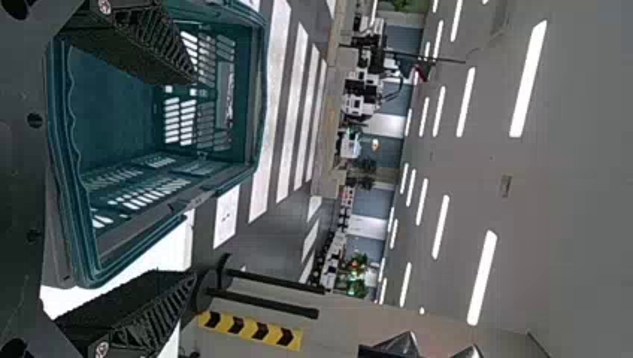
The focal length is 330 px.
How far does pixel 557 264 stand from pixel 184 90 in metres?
3.129

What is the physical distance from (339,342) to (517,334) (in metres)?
1.616

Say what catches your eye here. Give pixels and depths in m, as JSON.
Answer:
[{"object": "crate", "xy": [257, 97], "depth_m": 0.428}]

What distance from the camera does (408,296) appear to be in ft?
26.939

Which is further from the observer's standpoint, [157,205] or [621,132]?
[621,132]

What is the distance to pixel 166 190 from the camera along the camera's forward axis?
0.330 metres

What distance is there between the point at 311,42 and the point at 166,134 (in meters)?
4.570

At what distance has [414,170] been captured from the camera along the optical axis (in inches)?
418.60

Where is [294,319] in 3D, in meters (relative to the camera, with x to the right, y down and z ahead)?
(-0.172, 1.126, 2.544)

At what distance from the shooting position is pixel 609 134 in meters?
2.261

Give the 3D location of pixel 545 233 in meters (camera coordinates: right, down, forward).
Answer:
(2.012, 0.494, 2.820)

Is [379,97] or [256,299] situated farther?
[379,97]

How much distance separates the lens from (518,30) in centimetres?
411.9

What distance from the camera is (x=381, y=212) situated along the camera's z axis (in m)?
13.390

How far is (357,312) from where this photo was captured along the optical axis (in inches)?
109.83

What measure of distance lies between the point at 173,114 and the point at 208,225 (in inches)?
80.79

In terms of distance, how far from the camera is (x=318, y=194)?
6873 mm

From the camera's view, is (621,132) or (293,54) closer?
(621,132)
